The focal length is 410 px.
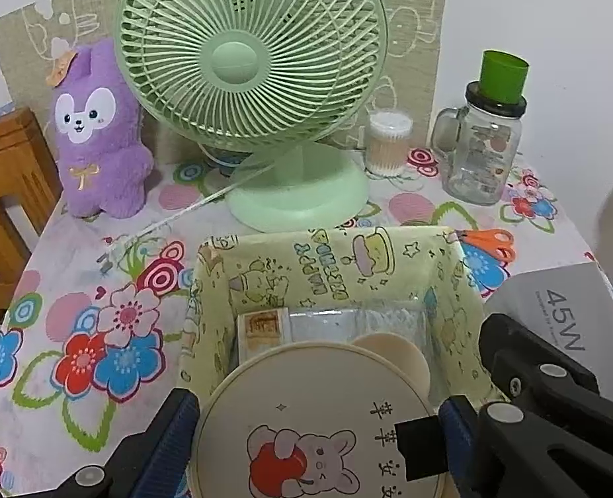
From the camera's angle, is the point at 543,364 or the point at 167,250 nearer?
the point at 543,364

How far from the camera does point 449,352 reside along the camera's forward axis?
0.934 ft

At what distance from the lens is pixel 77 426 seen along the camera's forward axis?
28.6 centimetres

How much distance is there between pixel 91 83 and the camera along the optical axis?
406 mm

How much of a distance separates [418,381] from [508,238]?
0.380 m

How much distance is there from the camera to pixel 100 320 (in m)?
0.367

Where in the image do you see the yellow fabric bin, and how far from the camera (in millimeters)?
(330, 256), 313 millimeters

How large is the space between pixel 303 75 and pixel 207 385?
22.3cm

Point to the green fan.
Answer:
(252, 66)

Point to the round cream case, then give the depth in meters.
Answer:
(317,463), 0.101 meters

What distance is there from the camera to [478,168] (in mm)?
436

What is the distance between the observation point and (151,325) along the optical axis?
362mm

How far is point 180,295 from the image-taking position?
387mm

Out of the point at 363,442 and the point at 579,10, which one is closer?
the point at 363,442

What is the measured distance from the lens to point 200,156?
560 mm

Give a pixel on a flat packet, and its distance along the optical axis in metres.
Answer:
(311, 325), 0.344 metres

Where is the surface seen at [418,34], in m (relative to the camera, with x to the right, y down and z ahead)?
(0.141, -0.281, 0.459)

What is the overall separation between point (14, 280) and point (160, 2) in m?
0.655

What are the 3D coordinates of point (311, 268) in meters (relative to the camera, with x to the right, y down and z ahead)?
(0.004, 0.015, 0.316)

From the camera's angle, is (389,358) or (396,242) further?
(396,242)

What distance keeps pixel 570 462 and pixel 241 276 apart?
0.287 metres
